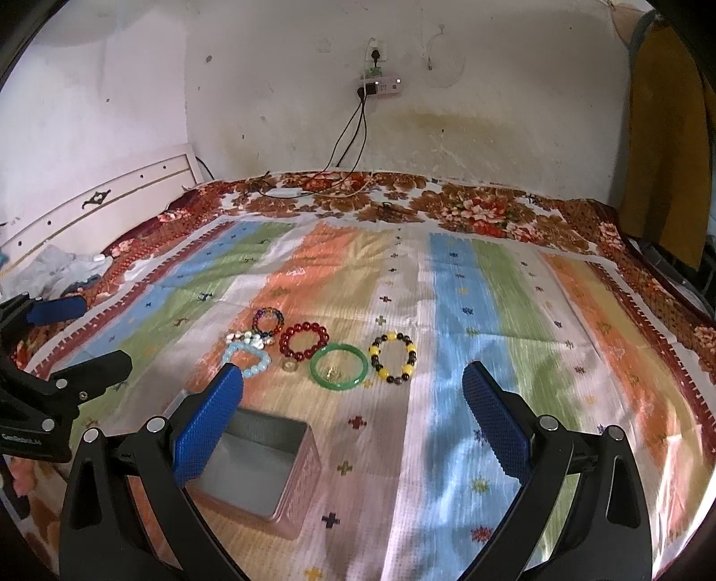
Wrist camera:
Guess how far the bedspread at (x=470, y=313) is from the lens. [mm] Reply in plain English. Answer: In camera coordinates, the bedspread at (x=470, y=313) has a depth of 433 mm.
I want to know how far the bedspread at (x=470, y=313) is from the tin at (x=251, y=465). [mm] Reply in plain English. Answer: The direct distance between the bedspread at (x=470, y=313) and the tin at (x=251, y=465) works out to 389 mm.
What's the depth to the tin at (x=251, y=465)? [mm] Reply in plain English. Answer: The tin at (x=251, y=465) sits 218 mm from the camera.
